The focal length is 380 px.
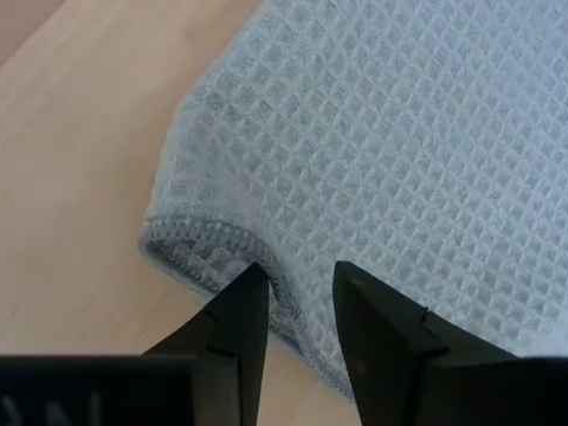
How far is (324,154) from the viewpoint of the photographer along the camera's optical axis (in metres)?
0.129

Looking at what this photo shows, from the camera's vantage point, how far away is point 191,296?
12.1 centimetres

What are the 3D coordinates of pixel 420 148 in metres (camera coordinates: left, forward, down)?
(-0.049, 0.142, -0.023)

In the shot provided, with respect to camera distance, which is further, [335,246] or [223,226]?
[335,246]

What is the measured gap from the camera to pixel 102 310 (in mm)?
112

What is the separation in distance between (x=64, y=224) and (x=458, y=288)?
0.138 metres

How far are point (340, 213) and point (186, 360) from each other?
100 mm

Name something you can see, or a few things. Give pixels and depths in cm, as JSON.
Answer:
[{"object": "hem", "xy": [292, 310], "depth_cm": 12.4}]

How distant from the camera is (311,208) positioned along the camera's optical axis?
0.127 m

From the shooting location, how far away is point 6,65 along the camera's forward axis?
10.3 centimetres

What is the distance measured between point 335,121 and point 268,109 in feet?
0.080

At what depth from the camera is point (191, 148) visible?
0.364 ft

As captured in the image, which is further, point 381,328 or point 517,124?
point 517,124

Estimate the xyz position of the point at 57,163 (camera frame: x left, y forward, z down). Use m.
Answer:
(0.066, 0.108, -0.014)

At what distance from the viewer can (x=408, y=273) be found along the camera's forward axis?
140mm

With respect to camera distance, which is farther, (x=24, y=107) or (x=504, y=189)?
(x=504, y=189)

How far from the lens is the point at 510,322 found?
15.3 cm

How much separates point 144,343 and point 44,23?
0.325 feet
